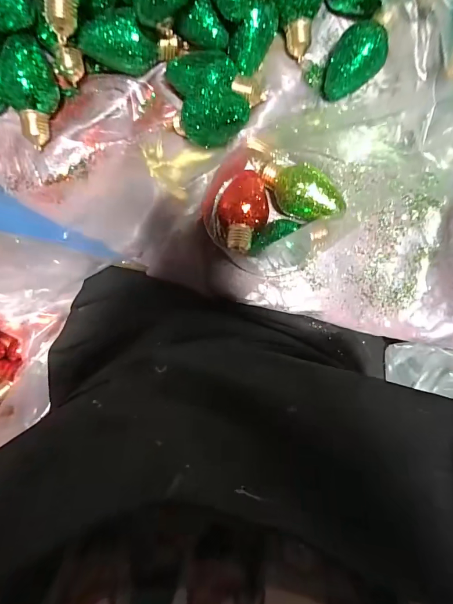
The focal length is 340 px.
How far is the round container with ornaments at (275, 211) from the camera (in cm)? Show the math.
Edge pixels: (310, 165), (231, 263)
Physical span ~ 13.3 cm
Span in the image = sqrt((310 - 231)**2 + (263 - 165)**2) = 126 px
Distance = focal length * physical span / span in the image = 340 * 13.3 / 126 = 35.9 cm
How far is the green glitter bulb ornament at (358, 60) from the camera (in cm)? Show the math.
Edge pixels: (383, 27), (322, 96)
Physical span ~ 9.8 cm
Span in the image = sqrt((383 - 322)**2 + (96 - 27)**2) = 92 px
Distance = focal length * physical span / span in the image = 340 * 9.8 / 92 = 36.2 cm
